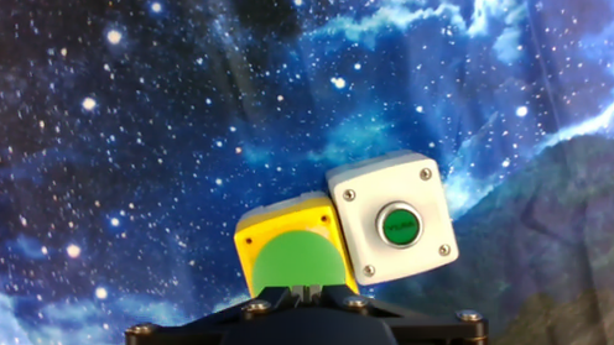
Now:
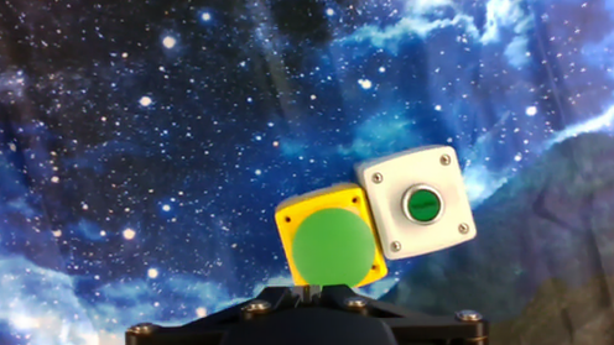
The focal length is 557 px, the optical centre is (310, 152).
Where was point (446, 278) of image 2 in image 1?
[425, 295]
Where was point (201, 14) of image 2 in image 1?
[150, 4]
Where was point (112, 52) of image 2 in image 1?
[49, 49]
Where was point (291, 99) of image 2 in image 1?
[255, 101]
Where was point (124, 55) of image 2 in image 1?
[63, 52]
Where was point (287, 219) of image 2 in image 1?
[248, 240]
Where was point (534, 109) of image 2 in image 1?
[524, 109]
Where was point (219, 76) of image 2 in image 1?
[173, 75]
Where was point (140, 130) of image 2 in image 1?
[83, 136]
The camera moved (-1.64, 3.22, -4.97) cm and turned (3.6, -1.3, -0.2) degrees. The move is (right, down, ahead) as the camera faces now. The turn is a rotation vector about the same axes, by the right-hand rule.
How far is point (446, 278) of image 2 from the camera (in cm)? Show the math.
Match in image 1: (425, 295)
Lens distortion: small
Without the rotation = (425, 295) rotated by (-3.6, 1.3, 0.2) degrees = (440, 334)
Disparity in y = 334 - 278 = 56 px
Pixels from centre = 334 - 152 = 182 px
Depth = (focal length * move down - pixels from centre * move ahead) / disparity = (557 * 3.22 - 182 * (-4.97)) / 56 = (1793.54 - (-904.54)) / 56 = 2698.08 / 56 = 48.2 cm
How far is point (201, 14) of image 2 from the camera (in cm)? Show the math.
Match in image 1: (150, 4)
Lens distortion: small
Without the rotation = (150, 4) rotated by (-3.6, 1.3, 0.2) degrees = (166, 41)
Disparity in x = 166 - 201 = -35 px
Pixels from centre = 166 - 310 = -144 px
Depth = (focal length * move right - pixels from centre * move ahead) / disparity = (557 * (-1.64) - (-144) * (-4.97)) / (-35) = (-913.48 - 715.68) / (-35) = -1629.16 / (-35) = 46.5 cm
